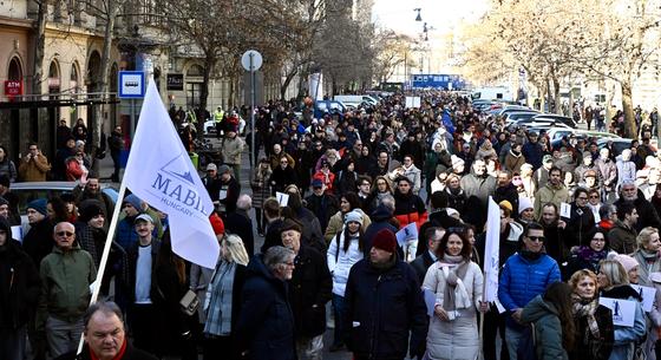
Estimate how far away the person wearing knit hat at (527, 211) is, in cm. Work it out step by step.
Edges: (526, 196), (526, 223)
Physical size ≈ 28.6 cm
Apparent size = 223 - 196 = 27 px
Focal length ≈ 1220 px
Depth = focal length * physical size / apparent size = 1220 * 28.6 / 27 = 1292.3 cm
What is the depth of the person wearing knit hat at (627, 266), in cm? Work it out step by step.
Edges: (614, 252), (637, 284)
Physical size ≈ 31.3 cm
Apparent size = sqrt((637 - 614)^2 + (284 - 252)^2) = 39 px
Depth = focal length * physical size / apparent size = 1220 * 31.3 / 39 = 979.1 cm
